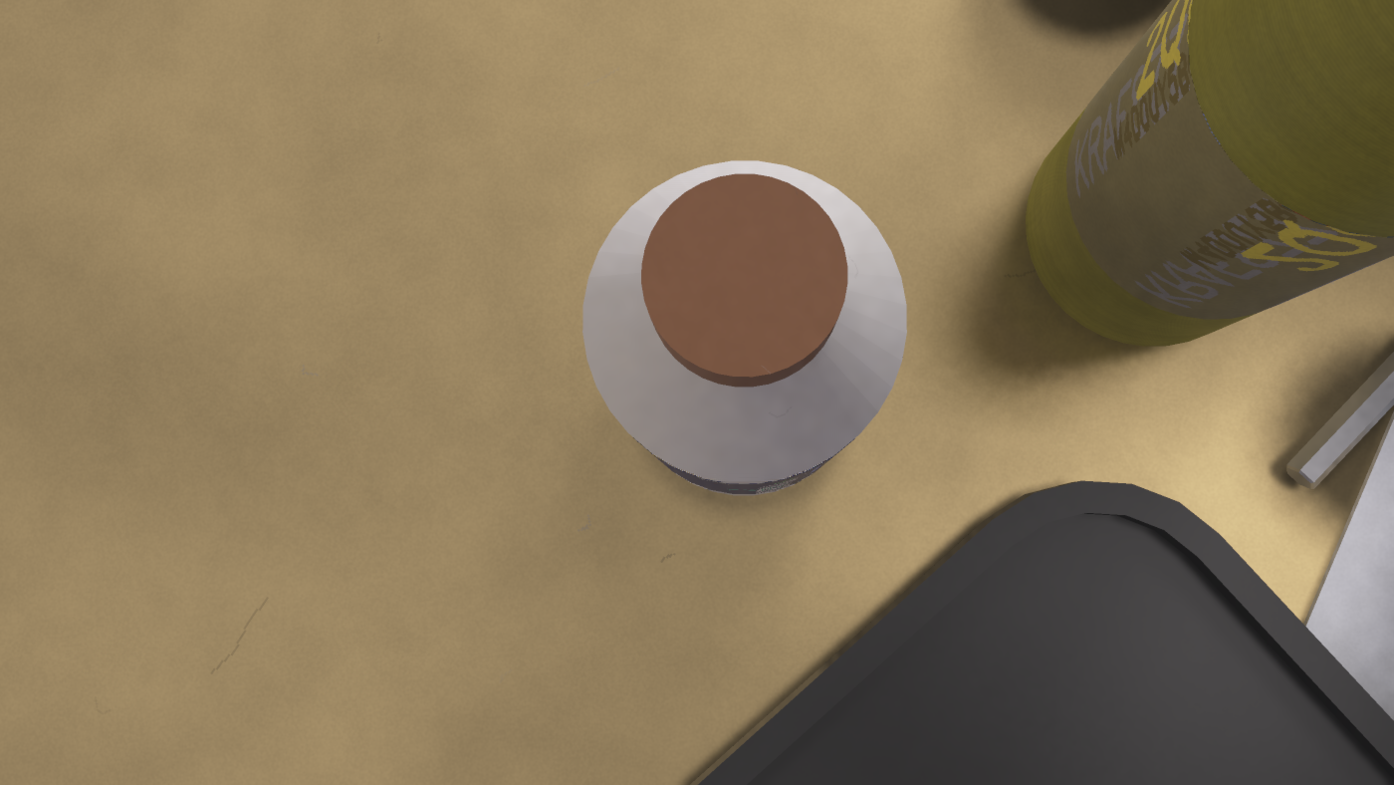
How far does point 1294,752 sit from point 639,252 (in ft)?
0.65

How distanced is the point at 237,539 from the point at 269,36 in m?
0.13

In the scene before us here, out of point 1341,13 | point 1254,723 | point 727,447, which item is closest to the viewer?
point 1341,13

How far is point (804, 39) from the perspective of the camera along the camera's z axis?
0.32 metres

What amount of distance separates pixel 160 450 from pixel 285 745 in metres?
0.08

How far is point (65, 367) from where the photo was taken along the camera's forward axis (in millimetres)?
317

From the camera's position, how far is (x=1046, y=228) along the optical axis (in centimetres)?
29.3

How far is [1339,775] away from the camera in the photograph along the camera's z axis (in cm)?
29.1

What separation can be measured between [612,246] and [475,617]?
0.12 m

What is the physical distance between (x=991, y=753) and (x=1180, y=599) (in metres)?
0.06

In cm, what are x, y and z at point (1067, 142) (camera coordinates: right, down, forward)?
(8.1, -5.4, 27.8)

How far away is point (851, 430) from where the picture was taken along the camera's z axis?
0.22 meters

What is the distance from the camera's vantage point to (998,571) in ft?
0.98

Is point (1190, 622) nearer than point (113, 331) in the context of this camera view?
Yes

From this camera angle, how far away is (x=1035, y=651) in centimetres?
29.7

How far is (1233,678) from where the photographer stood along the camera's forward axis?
0.966 feet

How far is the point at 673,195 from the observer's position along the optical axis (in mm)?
218

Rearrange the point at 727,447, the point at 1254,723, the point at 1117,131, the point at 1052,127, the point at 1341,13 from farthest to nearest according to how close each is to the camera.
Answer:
the point at 1052,127 → the point at 1254,723 → the point at 1117,131 → the point at 727,447 → the point at 1341,13

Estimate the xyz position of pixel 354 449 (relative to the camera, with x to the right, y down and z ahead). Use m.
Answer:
(-0.084, 0.014, 0.312)

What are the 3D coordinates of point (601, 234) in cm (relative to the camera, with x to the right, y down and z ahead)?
(-2.4, -3.9, 31.6)

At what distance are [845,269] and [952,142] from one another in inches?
5.68

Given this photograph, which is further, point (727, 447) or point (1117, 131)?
point (1117, 131)
